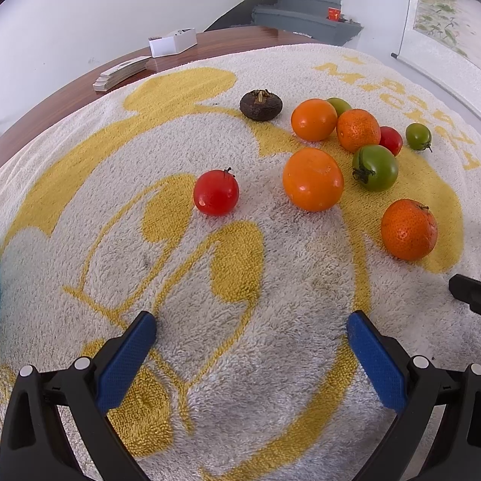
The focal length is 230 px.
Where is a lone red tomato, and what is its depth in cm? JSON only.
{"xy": [216, 192], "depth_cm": 12.5}
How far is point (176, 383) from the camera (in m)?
0.096
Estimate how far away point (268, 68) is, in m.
0.266
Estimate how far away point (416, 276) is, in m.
0.119
